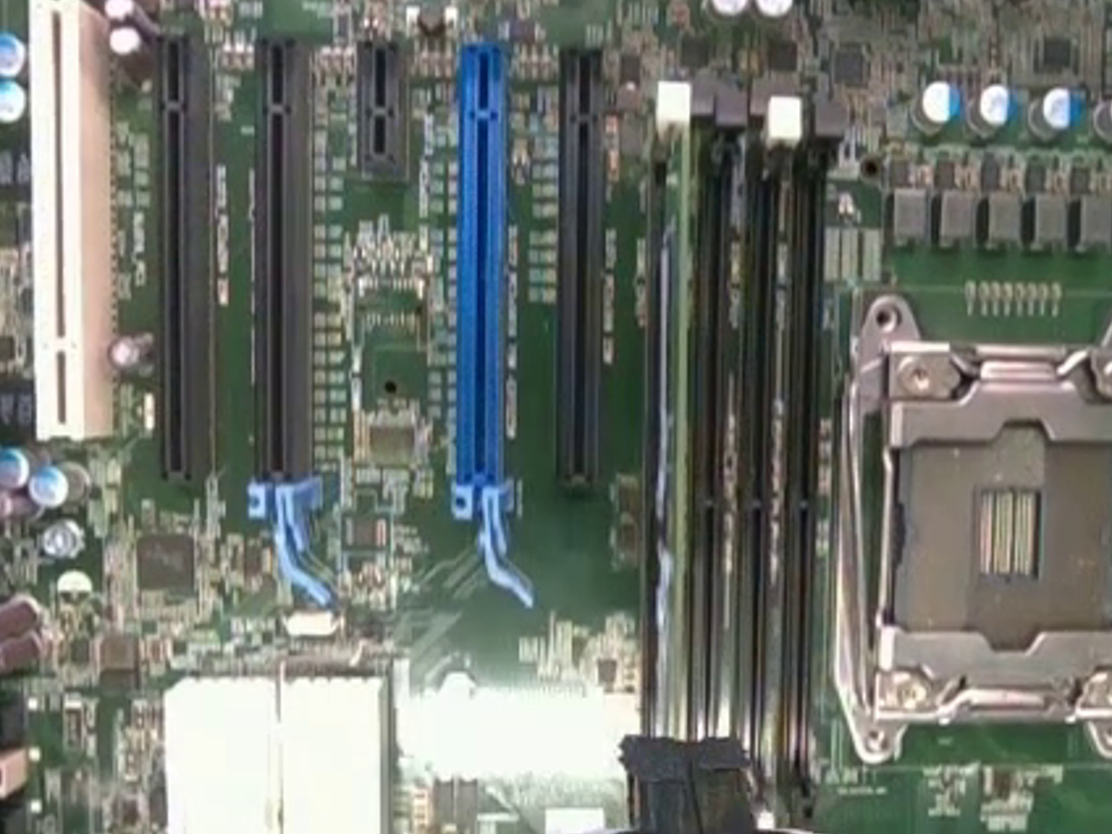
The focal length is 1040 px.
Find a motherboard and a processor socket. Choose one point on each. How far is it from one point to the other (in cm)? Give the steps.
Motherboard: pixel (769, 284), depth ≈ 22.4 cm
Processor socket: pixel (1021, 586), depth ≈ 23.1 cm
Difference in the image plane ≈ 8.8 cm
Depth difference = 23.1 - 22.4 = 0.7 cm
Total distance = √(difference in the image plane² + depth difference²) = √(8.8² + 0.7²) = 8.8 cm
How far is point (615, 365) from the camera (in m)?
0.224
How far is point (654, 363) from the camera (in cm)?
22.4
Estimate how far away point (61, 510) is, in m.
0.218
